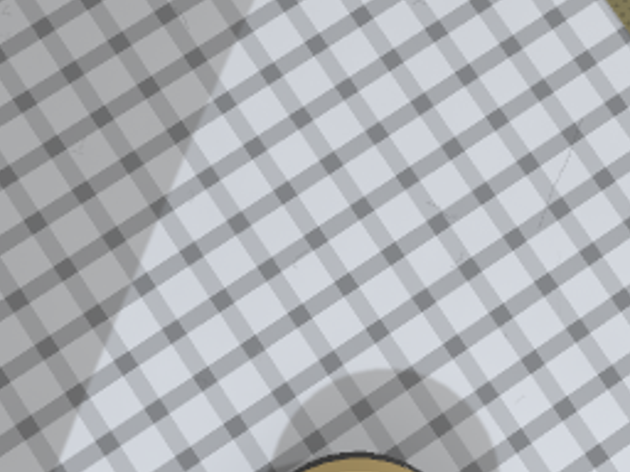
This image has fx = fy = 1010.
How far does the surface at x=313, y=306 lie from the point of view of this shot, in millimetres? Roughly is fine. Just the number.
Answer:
386
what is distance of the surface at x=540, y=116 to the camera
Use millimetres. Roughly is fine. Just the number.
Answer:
393
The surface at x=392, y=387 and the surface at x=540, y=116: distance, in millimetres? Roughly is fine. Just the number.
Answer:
121
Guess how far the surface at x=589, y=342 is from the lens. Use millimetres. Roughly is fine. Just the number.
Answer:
382
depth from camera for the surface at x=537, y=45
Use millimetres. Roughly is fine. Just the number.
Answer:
397
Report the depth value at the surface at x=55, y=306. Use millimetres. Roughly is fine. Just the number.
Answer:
388
